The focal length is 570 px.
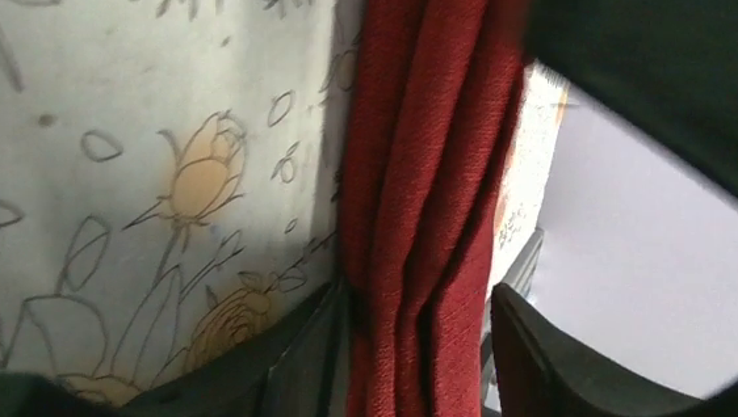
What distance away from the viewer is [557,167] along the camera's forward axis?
1.939 ft

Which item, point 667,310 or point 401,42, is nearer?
point 401,42

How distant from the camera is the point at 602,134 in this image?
1.836 feet

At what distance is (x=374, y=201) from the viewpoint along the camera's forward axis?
5.35 inches

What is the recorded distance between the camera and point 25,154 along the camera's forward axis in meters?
0.069

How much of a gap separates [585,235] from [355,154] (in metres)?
0.524

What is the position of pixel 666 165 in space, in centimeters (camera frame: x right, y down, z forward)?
(29.8, -4.3, 53.9)

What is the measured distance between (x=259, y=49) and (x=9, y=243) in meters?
0.050

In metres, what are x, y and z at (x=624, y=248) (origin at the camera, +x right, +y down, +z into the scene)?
(0.274, 0.043, 0.581)

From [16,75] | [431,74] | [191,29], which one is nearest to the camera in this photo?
[16,75]

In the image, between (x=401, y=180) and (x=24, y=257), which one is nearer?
(x=24, y=257)

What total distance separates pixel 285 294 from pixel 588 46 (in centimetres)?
8.6

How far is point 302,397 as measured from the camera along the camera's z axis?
0.090 meters

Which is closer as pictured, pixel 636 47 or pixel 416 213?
pixel 636 47

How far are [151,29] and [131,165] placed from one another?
0.019 meters

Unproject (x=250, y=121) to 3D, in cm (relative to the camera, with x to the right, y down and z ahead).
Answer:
(-2.1, -1.6, 10.4)

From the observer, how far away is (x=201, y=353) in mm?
109

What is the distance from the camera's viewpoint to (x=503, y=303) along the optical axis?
0.120 metres

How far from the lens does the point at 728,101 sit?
2.87 inches

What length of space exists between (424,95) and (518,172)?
266mm

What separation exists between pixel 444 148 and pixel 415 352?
0.053m

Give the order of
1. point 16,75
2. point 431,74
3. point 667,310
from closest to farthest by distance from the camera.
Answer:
point 16,75
point 431,74
point 667,310

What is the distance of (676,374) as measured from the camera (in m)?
0.586
